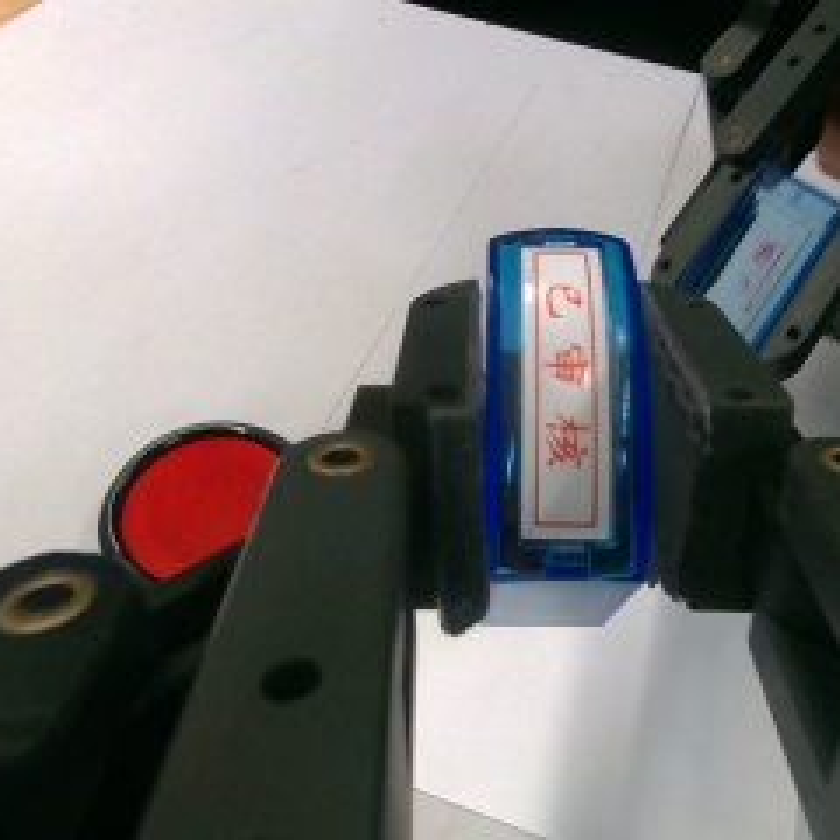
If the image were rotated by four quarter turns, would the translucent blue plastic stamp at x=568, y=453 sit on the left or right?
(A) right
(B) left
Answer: (A) right
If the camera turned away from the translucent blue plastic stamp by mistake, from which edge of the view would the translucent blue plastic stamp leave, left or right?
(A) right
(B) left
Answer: (A) right
